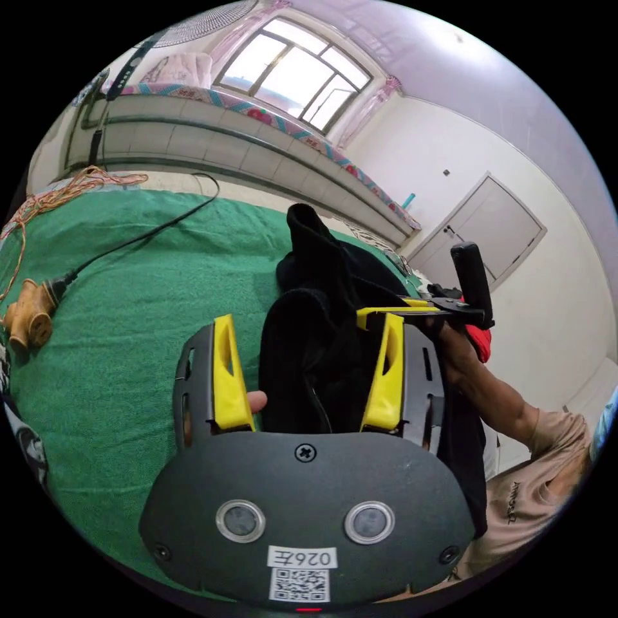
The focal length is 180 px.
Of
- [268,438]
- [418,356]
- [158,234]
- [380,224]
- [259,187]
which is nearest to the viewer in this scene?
[268,438]

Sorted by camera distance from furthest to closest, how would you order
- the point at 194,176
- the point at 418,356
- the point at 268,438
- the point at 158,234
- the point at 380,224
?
the point at 380,224 → the point at 194,176 → the point at 158,234 → the point at 418,356 → the point at 268,438

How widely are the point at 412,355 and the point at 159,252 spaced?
34.9 cm

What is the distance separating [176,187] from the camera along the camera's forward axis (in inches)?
13.12

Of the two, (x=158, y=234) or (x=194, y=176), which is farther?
(x=194, y=176)

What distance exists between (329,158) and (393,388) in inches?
62.27

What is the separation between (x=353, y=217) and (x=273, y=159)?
1077mm

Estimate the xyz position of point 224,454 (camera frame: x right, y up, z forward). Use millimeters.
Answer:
(-27, -44, 43)

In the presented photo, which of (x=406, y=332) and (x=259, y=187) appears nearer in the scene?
(x=406, y=332)

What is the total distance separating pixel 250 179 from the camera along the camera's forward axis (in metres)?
0.998

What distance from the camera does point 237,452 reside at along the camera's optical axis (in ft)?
0.146

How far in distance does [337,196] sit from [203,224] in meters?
1.518

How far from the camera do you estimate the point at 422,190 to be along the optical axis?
225.7 centimetres

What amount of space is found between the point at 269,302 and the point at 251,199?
435mm

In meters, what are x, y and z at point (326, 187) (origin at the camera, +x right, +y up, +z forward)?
(0.125, 1.074, 1.307)

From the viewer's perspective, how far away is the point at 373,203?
5.486 ft

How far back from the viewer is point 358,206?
5.374ft

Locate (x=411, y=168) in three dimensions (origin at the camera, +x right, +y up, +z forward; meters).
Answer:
(1.735, 2.567, 2.262)

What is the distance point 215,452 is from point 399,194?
364.2 centimetres

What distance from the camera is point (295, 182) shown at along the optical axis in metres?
1.164

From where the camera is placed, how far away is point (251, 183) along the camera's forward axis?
102.3 centimetres

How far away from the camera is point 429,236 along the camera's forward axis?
2.371m

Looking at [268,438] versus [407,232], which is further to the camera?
[407,232]
